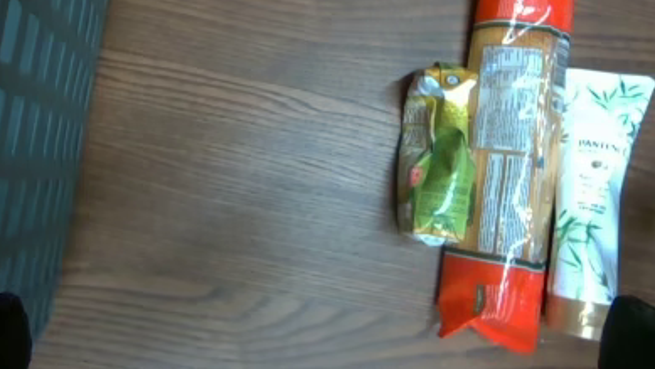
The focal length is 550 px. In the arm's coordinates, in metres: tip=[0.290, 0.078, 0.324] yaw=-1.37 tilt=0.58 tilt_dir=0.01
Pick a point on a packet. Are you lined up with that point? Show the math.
Packet: at (436, 169)
Going straight down, the gripper lands at: (252, 222)
Error right in the picture: about 0.130 m
Error up in the picture: about 0.040 m
Picture right, in the arm's axes = (cos(yaw), sin(yaw)) = (cos(-1.37), sin(-1.37)) = (0.199, -0.980)
Picture up, in the arm's axes = (-sin(yaw), cos(yaw)) = (0.980, 0.199)
Move = error right * picture right + error up * picture up = 0.130 * (0.199, -0.980) + 0.040 * (0.980, 0.199) = (0.065, -0.119) m
Target = tip + move = (0.290, 0.078) + (0.065, -0.119) = (0.355, -0.041) m
Distance to move = sqrt(0.065^2 + (-0.119)^2) = 0.136 m
Lined up (within 0.02 m)? 0.136 >= 0.02, so no
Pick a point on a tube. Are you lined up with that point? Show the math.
Tube: at (610, 96)
Going straight down, the gripper lands at: (252, 222)
Error right in the picture: about 0.285 m
Error up in the picture: about 0.102 m
Picture right, in the arm's axes = (cos(yaw), sin(yaw)) = (cos(-1.37), sin(-1.37)) = (0.199, -0.980)
Picture up, in the arm's axes = (-sin(yaw), cos(yaw)) = (0.980, 0.199)
Move = error right * picture right + error up * picture up = 0.285 * (0.199, -0.980) + 0.102 * (0.980, 0.199) = (0.157, -0.259) m
Target = tip + move = (0.290, 0.078) + (0.157, -0.259) = (0.447, -0.181) m
Distance to move = sqrt(0.157^2 + (-0.259)^2) = 0.303 m
Lined up (within 0.02 m)? 0.303 >= 0.02, so no
